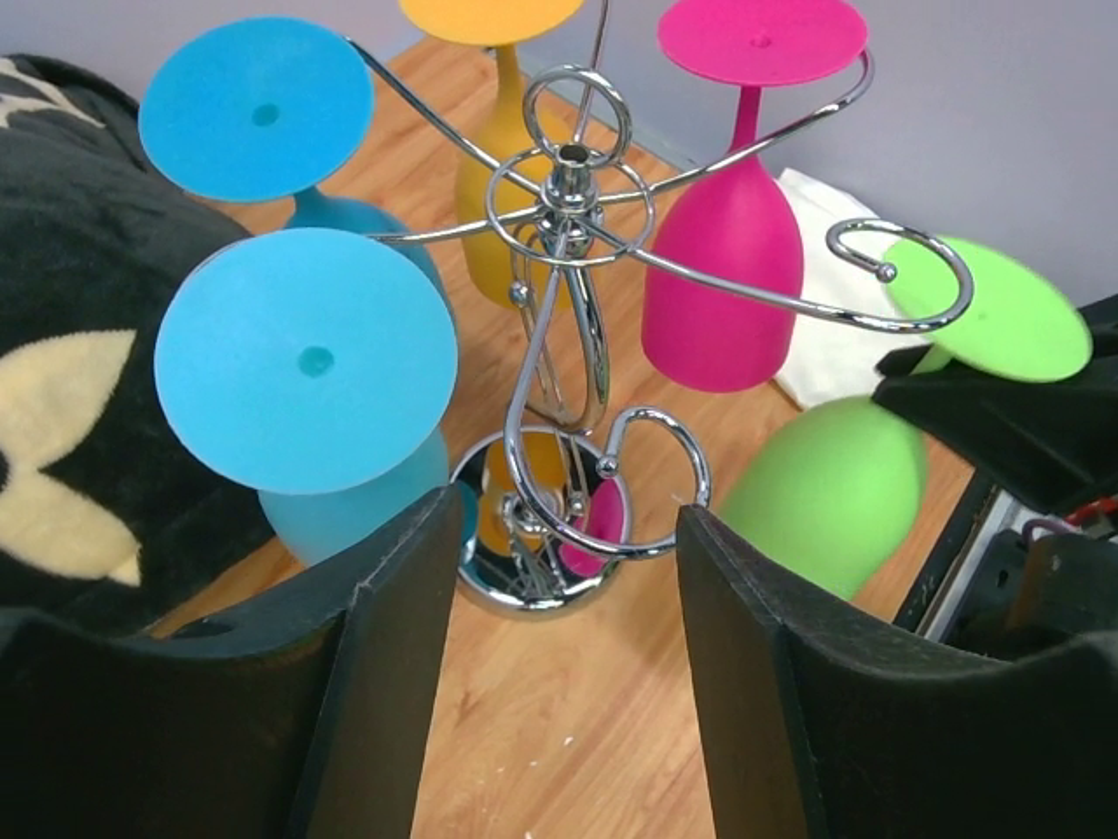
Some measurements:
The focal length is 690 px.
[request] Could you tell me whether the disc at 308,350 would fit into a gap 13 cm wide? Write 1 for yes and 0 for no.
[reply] 1
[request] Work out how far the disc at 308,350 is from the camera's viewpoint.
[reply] 18.1 cm.
